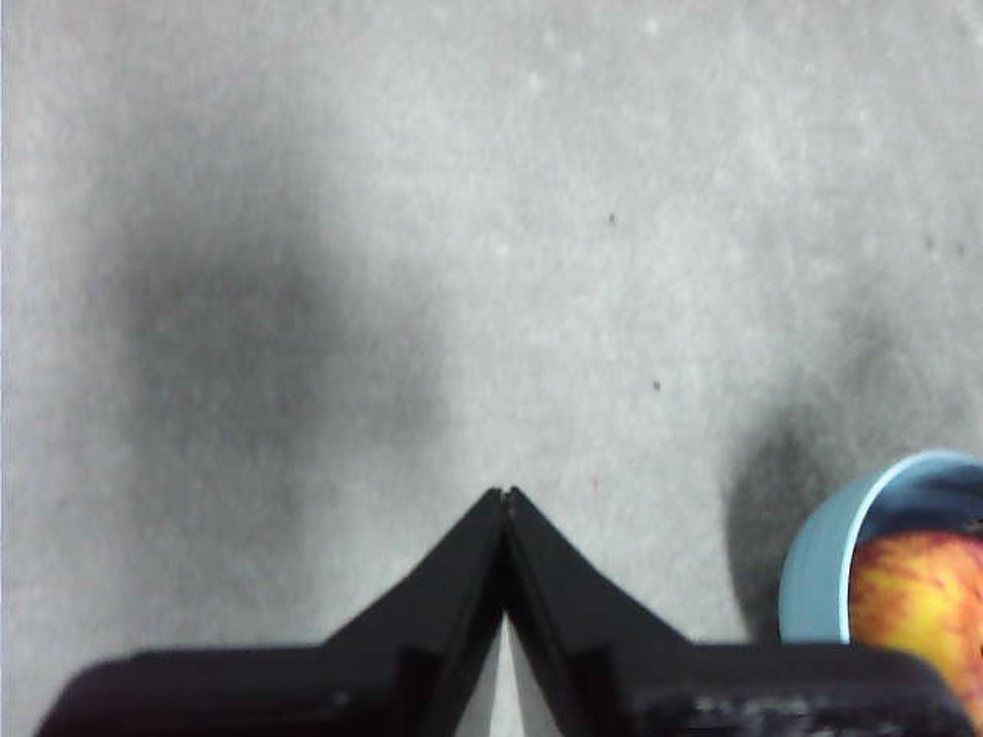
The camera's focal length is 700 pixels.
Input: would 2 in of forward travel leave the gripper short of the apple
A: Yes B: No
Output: A: Yes
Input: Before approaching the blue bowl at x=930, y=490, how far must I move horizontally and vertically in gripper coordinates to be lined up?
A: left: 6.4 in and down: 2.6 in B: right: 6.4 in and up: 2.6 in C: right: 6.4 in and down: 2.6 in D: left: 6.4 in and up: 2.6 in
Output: C: right: 6.4 in and down: 2.6 in
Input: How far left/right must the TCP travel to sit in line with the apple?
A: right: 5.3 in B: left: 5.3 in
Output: A: right: 5.3 in
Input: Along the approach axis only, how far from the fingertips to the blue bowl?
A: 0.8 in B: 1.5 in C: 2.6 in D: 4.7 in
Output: D: 4.7 in
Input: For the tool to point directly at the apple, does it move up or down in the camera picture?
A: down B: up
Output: A: down
